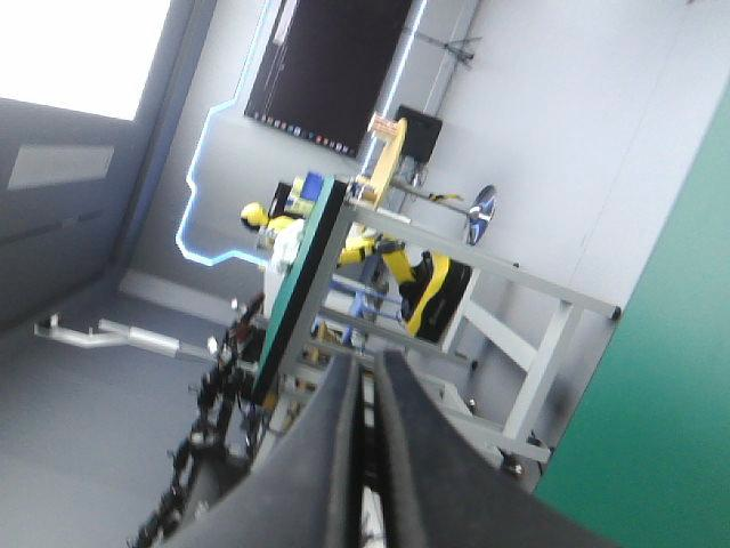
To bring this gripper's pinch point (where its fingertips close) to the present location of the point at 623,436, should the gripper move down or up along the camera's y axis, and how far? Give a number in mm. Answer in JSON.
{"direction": "down", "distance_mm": 143}

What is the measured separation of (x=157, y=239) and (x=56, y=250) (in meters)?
1.599

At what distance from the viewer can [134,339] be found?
244.6cm

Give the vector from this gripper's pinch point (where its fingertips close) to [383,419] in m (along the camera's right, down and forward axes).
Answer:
(0.002, -0.003, -0.026)

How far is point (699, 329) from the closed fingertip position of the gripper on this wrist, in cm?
45.6

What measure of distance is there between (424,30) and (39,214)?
4218 mm

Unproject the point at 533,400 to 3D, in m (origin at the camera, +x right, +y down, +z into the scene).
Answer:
(0.649, 0.580, 2.131)

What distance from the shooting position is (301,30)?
616.7 centimetres

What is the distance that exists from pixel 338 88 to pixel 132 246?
2930 mm

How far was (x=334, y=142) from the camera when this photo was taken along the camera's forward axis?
6406 millimetres

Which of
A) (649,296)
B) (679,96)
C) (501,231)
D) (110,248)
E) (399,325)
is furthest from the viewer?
(110,248)

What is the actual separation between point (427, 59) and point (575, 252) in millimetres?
4170

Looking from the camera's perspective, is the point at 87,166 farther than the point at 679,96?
Yes

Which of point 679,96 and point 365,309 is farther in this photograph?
point 365,309

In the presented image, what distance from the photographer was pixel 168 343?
2458 mm

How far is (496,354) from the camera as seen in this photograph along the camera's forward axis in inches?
117.12

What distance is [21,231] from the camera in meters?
4.331

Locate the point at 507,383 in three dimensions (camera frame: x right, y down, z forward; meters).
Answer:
(0.718, 0.674, 2.778)

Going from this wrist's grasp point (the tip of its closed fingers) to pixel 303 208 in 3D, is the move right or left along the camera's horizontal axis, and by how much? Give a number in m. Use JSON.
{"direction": "left", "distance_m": 0.276}

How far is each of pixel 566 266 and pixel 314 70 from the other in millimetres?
4386

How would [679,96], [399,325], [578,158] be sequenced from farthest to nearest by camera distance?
[399,325], [578,158], [679,96]

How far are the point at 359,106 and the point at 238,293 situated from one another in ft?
8.450

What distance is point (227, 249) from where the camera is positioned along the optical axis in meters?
6.540

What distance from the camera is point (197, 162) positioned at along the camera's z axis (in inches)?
251.80

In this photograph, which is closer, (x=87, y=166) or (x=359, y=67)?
(x=87, y=166)

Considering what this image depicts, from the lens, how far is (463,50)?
6.088 meters

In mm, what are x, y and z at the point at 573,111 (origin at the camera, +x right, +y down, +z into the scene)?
(1166, -739, 3116)
